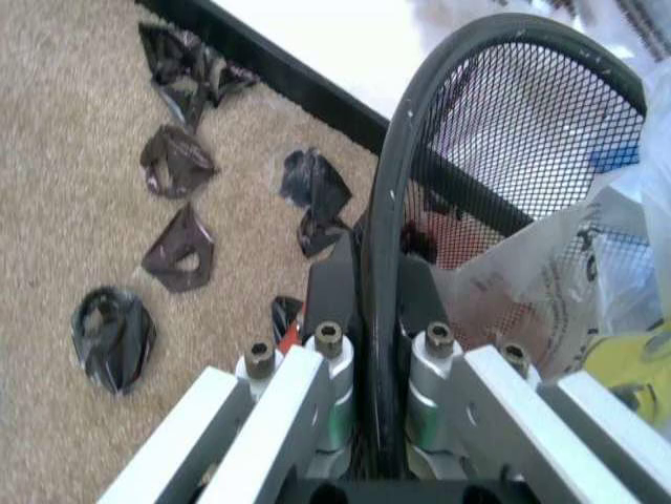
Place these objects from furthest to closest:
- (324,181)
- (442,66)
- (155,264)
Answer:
1. (324,181)
2. (155,264)
3. (442,66)

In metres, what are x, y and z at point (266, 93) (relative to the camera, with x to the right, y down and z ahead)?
(-0.084, -0.149, 0.423)

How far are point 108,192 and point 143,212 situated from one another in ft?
0.109

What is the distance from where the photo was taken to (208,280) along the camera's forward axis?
1.144 feet

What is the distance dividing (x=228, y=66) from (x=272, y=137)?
0.265ft

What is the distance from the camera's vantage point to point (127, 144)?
344 millimetres

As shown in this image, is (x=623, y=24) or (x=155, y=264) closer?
(x=623, y=24)

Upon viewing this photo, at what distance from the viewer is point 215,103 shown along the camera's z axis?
0.392m

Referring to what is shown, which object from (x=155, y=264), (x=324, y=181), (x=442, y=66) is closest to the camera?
(x=442, y=66)

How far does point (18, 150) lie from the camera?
1.002ft

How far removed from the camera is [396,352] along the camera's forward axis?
0.098 m

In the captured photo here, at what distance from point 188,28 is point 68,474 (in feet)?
1.148

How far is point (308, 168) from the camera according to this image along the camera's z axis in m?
0.424

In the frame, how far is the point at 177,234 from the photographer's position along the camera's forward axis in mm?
346

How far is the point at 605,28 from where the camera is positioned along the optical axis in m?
0.267

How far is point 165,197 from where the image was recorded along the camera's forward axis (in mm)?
348

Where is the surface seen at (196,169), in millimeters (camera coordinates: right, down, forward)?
(-149, -68, 368)

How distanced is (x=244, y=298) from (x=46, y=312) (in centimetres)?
16.8

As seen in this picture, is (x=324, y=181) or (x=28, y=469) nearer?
(x=28, y=469)

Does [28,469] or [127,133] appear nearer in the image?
[28,469]

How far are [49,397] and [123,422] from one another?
0.188ft

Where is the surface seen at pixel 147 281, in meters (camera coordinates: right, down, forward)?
(-0.180, 0.020, 0.325)

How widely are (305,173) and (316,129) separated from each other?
53 millimetres
